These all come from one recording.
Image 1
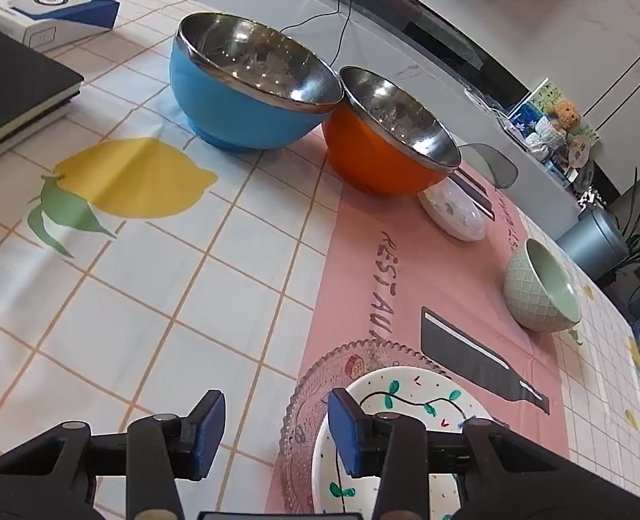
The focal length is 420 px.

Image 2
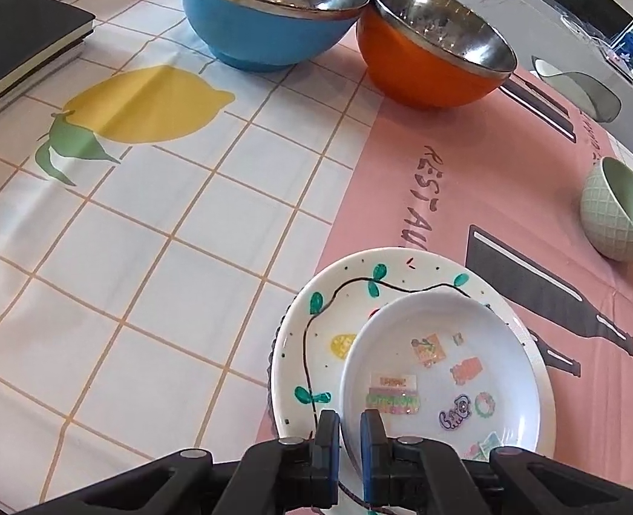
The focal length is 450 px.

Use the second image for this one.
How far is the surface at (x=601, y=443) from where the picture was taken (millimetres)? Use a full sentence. Along the camera's viewing axis, the surface at (x=601, y=443) is 220 mm out.
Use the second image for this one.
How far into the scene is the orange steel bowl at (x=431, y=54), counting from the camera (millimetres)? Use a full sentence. The range from the camera to the orange steel bowl at (x=431, y=54) is 260 mm.
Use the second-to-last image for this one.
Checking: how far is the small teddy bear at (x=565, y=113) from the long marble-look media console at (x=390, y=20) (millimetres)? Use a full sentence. The distance separating the small teddy bear at (x=565, y=113) and the long marble-look media console at (x=390, y=20) is roughly 790 mm.
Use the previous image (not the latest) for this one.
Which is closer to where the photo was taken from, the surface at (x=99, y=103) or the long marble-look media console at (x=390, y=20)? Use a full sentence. Between the long marble-look media console at (x=390, y=20) and the surface at (x=99, y=103), the nearer to the camera turns out to be the surface at (x=99, y=103).
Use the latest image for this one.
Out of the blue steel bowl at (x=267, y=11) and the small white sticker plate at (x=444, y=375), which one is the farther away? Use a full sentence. Of the blue steel bowl at (x=267, y=11) and the small white sticker plate at (x=444, y=375), the one with the larger depth is the blue steel bowl.
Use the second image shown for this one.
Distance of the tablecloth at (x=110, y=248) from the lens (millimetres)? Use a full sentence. The distance between the lens and the tablecloth at (x=110, y=248) is 188 mm.
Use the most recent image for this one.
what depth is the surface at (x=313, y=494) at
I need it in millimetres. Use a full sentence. The distance from the camera to the surface at (x=313, y=494) comes out to 92 mm.
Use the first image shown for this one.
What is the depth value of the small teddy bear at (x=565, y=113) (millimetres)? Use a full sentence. Measured from the camera, the small teddy bear at (x=565, y=113) is 1424 mm away.
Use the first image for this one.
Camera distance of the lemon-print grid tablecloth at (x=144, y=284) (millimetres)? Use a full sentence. The estimated depth of the lemon-print grid tablecloth at (x=144, y=284) from the camera is 188 mm.
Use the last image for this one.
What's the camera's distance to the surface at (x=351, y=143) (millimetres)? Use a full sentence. The depth at the surface at (x=351, y=143) is 277 mm.
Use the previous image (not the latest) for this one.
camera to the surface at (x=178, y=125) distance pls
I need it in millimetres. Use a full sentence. The distance from the camera to the surface at (x=178, y=125) comes out to 272 mm.
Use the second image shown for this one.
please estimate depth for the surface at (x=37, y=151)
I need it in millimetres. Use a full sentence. The camera is separated from the surface at (x=37, y=151) by 201 mm.
